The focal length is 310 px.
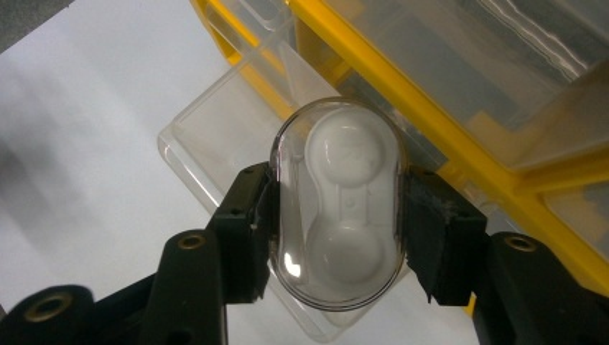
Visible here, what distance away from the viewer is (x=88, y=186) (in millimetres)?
345

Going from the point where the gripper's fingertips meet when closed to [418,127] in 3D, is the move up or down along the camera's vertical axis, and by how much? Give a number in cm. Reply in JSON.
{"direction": "up", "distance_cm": 2.6}

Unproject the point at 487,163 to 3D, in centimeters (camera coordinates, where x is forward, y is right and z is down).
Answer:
(12.0, 7.1, -0.3)

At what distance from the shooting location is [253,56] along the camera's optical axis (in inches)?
6.23

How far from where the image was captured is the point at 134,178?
0.344 m

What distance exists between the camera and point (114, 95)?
14.29 inches

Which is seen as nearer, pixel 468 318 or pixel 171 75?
pixel 468 318

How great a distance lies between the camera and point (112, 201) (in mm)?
340

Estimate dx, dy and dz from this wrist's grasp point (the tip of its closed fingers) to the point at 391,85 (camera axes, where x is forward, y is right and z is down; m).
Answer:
(0.018, 0.028, -0.043)

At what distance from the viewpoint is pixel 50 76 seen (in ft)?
1.215

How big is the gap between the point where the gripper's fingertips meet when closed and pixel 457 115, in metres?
0.059

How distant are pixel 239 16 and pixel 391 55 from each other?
0.150 metres

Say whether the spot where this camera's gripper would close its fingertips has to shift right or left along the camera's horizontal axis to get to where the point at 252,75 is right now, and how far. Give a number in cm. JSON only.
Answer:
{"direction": "left", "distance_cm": 3.5}

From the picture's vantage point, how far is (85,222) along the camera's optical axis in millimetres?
337

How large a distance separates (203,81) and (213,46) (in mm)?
45

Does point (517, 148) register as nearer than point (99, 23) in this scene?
Yes

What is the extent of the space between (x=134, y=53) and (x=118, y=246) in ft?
0.736

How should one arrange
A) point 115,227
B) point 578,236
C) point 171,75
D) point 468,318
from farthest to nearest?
point 171,75, point 115,227, point 468,318, point 578,236

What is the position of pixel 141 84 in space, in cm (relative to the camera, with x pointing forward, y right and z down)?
(36.4, -19.0, -10.3)

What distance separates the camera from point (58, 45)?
37.7 centimetres

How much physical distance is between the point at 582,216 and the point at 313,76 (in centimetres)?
12.1

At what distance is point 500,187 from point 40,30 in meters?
0.509

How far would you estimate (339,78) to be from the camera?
23.4cm

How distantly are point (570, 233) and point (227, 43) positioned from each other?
0.313 metres

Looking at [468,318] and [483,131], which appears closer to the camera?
[483,131]

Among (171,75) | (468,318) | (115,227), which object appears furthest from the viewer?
(171,75)

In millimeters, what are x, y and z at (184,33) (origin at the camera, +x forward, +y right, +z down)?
(373, -143, -166)
